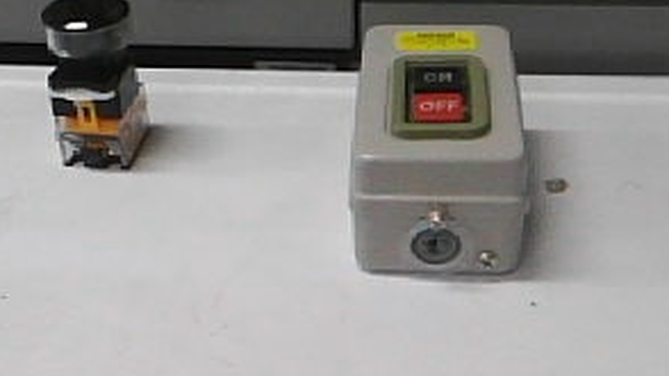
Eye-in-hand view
(1) Ignore everything else; how wide is the switch box at pixel 438,156 in centimetres?
Solution: Just about 5.5 centimetres.
